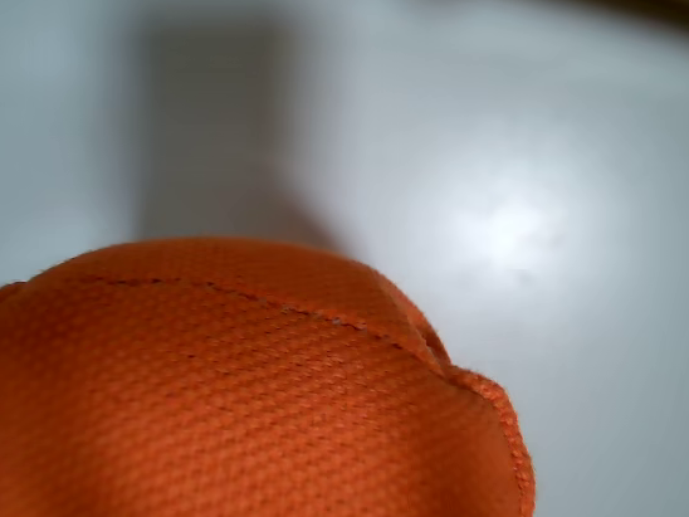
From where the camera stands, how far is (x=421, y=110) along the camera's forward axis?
127 mm

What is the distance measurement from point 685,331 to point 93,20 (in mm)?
203

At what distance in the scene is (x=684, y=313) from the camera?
0.139m

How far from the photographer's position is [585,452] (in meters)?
0.153

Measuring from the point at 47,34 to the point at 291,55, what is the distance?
0.074 metres

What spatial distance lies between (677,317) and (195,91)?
16.3cm

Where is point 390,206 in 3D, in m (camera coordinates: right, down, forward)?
(0.014, -0.016, 0.135)

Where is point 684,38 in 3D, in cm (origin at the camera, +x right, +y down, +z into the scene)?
(9.2, -5.9, 12.0)

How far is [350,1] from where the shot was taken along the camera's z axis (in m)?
0.120

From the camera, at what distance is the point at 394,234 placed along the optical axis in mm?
137

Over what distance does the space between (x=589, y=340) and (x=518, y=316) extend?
0.077ft

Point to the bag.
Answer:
[240, 414]

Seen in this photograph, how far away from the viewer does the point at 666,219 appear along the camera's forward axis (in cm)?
13.2

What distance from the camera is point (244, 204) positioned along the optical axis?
0.452ft

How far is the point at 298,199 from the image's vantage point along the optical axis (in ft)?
0.447
